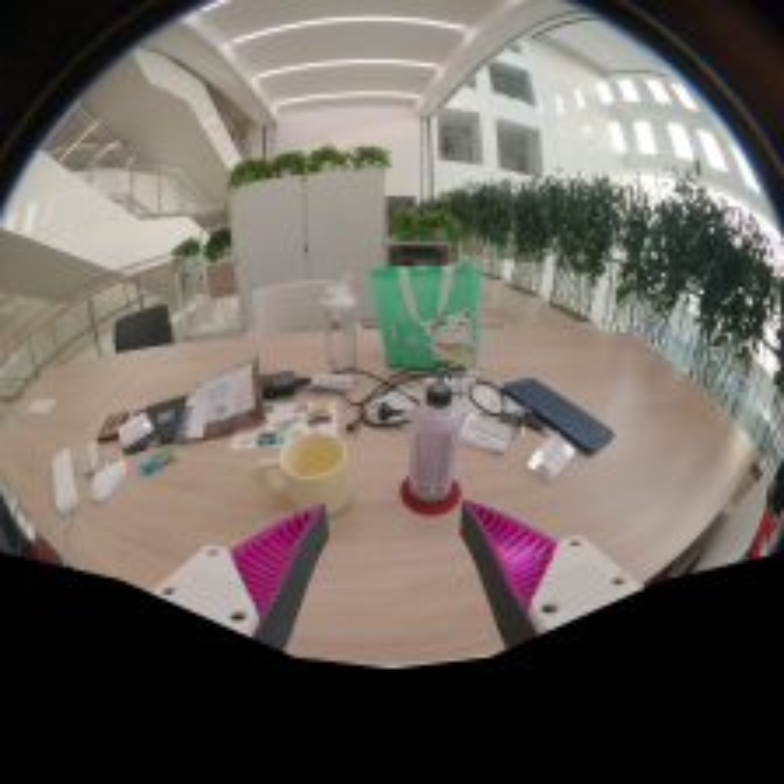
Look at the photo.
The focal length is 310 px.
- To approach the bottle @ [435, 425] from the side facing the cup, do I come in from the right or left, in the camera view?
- Left
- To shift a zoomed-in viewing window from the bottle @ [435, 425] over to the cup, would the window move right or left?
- Left
